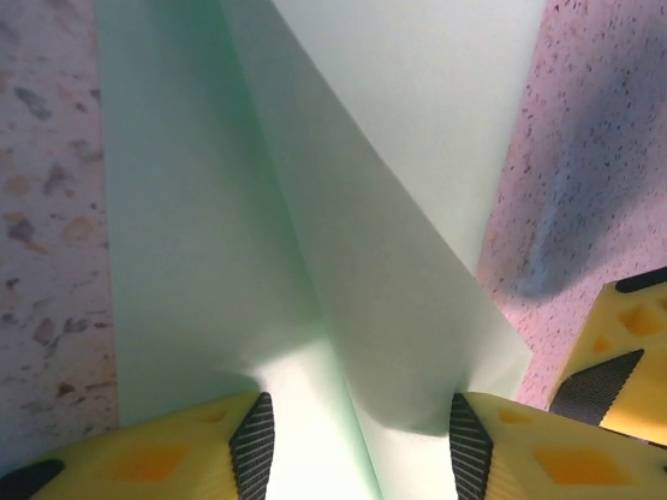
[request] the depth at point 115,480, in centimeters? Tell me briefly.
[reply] From the lens, point 115,480 is about 6.1 cm away.
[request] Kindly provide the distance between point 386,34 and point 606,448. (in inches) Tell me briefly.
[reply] The real-world distance between point 386,34 and point 606,448 is approximately 2.9 in.
